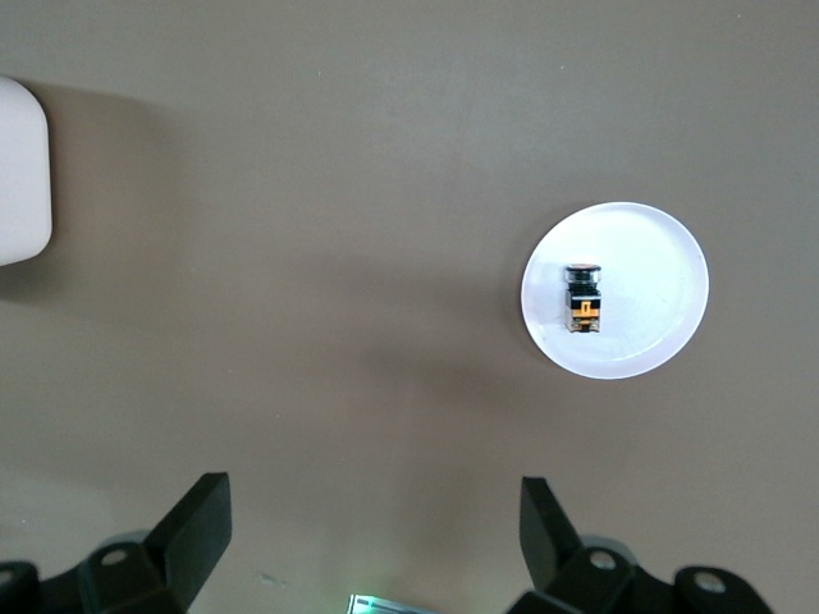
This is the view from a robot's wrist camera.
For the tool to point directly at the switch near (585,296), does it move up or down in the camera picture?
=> Up.
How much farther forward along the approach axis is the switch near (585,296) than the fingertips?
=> Roughly 32.9cm.
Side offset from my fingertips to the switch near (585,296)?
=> Right 18.4cm.
